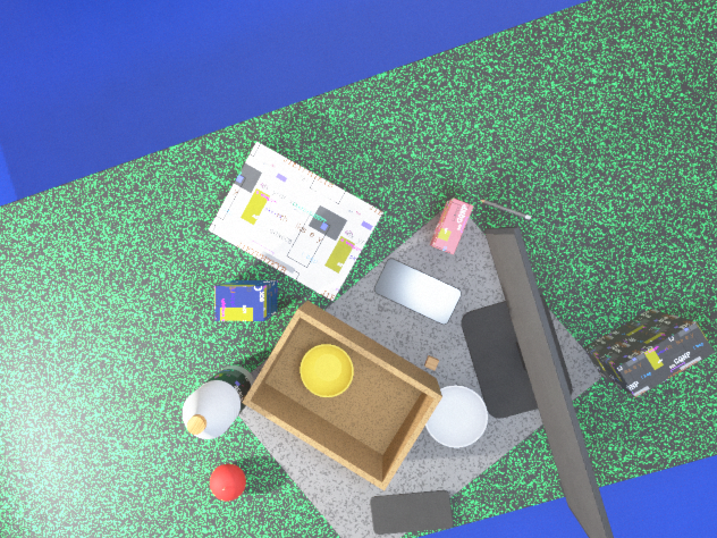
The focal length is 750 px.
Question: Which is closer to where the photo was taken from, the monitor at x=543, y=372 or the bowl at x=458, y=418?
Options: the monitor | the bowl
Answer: the monitor

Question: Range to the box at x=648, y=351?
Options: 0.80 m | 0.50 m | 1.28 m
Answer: 1.28 m

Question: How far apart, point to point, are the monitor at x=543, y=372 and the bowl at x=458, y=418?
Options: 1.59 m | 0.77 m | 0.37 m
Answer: 0.37 m

